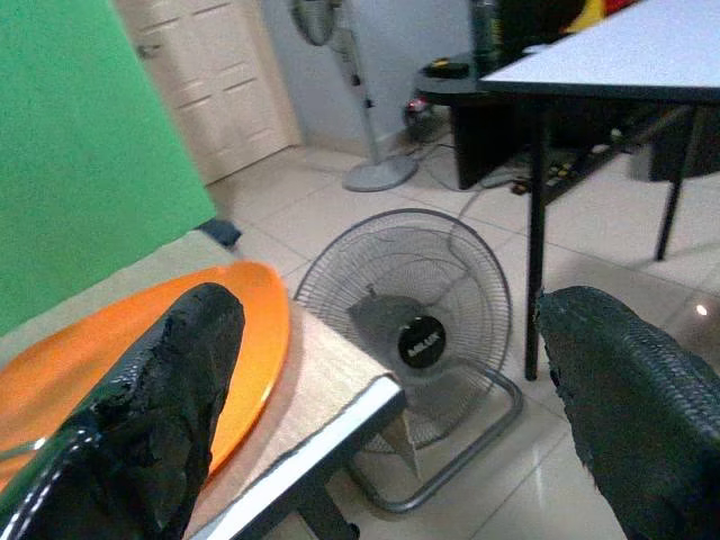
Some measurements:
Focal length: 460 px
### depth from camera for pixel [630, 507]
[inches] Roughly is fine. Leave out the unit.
3

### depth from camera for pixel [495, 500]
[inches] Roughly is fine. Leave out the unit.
32

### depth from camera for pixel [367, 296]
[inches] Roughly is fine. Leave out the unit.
32

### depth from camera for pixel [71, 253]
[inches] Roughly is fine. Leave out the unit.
17

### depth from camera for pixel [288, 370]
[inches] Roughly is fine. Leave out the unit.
11

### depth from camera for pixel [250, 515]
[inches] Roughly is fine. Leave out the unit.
8

